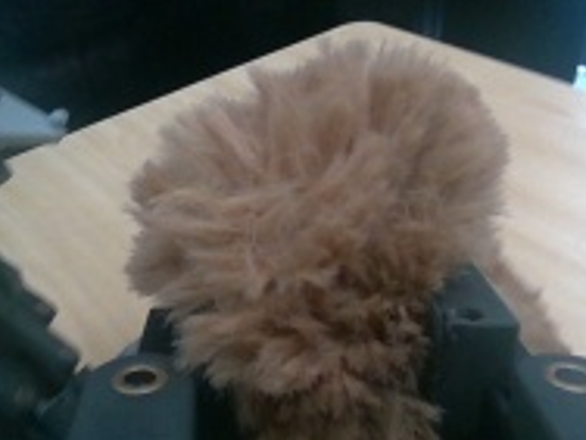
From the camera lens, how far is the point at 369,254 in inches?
3.20

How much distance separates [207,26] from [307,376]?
1.30m

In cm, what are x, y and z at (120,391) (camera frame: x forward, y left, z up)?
(6.9, 1.8, -1.8)

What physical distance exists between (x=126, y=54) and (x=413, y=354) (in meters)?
1.23

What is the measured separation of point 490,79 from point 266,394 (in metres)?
0.48

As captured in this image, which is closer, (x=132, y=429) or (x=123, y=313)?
(x=132, y=429)

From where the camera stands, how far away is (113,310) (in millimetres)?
338

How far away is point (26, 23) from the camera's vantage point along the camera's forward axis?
109.4cm

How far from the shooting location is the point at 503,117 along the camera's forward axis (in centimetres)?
46.9

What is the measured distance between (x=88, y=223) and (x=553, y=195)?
0.887 ft

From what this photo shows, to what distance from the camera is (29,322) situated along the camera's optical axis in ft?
0.72

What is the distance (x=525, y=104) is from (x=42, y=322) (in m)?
0.37

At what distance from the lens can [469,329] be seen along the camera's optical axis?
7.5 cm

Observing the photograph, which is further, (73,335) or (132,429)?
(73,335)

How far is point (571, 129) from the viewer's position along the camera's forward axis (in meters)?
0.45

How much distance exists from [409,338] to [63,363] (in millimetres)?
172

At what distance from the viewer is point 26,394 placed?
0.20 m

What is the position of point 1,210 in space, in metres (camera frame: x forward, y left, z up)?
(0.423, 0.186, 0.006)

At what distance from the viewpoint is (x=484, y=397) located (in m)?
0.08

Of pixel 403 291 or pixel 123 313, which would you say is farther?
pixel 123 313

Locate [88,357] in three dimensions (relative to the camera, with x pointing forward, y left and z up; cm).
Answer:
(31.3, 9.6, -6.4)
